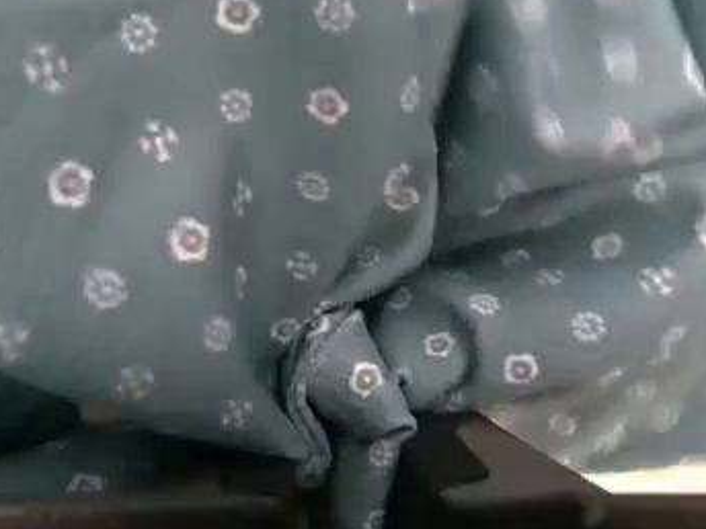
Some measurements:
**Question:** Give me the range from the camera to the spot at 704,314.
**Answer:** 4.1 inches

**Question:** If I'm looking through this camera, how far away is the spot at 524,273?
**Answer:** 3.8 inches

**Question:** What depth does the camera see the spot at 497,191 at?
**Answer:** 3.8 inches

**Question:** How far from the camera would you say the spot at 249,97 is?
**Answer:** 3.2 inches

**Question:** Estimate the true distance between the spot at 497,191 and the spot at 704,314.
**Answer:** 1.4 inches

**Question:** How far into the scene is the spot at 76,296, counting from the camera?
**Answer:** 2.9 inches

